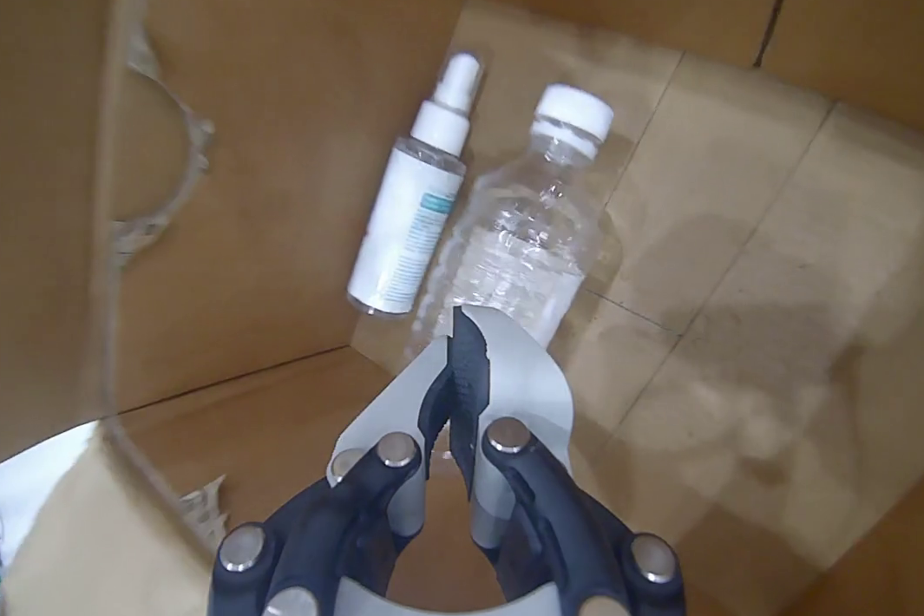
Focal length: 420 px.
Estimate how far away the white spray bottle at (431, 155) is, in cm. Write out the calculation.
Real size ≈ 13.9 cm
Endpoints: (379, 312), (465, 53)
Apparent size = sqrt((465 - 379)^2 + (312 - 53)^2) = 273 px
Distance from the camera = focal length * real size / apparent size = 420 * 13.9 / 273 = 21.4 cm
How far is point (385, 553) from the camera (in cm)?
8.6
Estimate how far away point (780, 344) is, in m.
0.17
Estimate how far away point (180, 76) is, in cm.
13.0
